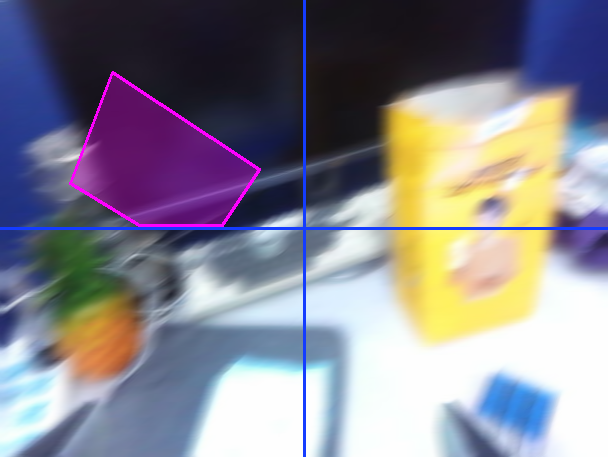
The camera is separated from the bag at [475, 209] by 46.5 centimeters.
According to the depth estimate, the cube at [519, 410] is 40.7 centimeters from the camera.
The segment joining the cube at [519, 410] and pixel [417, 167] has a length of 24.7 centimeters.
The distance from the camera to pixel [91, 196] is 59.7 centimeters.
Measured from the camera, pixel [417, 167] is 45.3 centimeters away.
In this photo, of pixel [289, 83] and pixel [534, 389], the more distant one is pixel [289, 83].
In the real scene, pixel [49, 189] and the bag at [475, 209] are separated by 53.7 centimeters, point to point.
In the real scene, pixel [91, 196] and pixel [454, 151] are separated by 45.9 centimeters, point to point.
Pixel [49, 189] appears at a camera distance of 60.3 centimeters.
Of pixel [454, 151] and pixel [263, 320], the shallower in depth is pixel [454, 151].
